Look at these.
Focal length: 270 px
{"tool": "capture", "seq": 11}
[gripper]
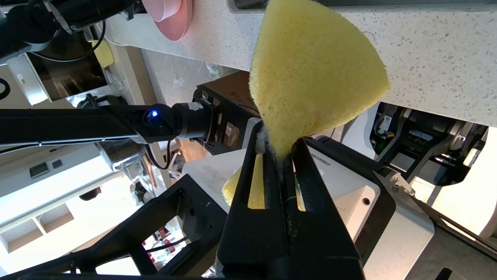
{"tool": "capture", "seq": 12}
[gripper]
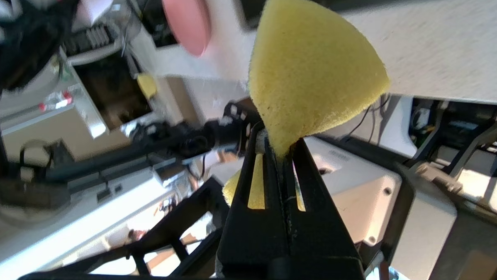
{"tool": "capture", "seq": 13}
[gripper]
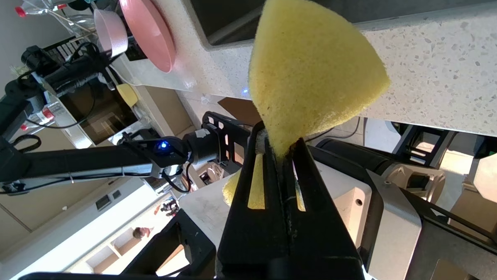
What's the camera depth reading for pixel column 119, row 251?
approx. 185.3 inches
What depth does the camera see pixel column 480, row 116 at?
approx. 8.6 inches
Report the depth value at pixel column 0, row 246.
approx. 111.5 inches
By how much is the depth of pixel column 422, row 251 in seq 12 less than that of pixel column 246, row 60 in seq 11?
4.1 inches
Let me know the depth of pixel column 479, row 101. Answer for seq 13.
approx. 8.4 inches
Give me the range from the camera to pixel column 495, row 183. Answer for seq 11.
approx. 32.4 inches
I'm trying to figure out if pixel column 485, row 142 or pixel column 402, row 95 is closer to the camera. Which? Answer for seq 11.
pixel column 402, row 95
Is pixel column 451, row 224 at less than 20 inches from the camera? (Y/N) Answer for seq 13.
Y
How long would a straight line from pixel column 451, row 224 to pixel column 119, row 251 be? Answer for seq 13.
approx. 211.7 inches
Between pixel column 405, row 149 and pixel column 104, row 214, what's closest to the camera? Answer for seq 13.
pixel column 405, row 149
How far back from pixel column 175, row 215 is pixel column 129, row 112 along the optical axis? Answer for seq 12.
approx. 42.3 inches
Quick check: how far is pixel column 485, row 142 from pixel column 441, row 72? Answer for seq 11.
approx. 31.1 inches
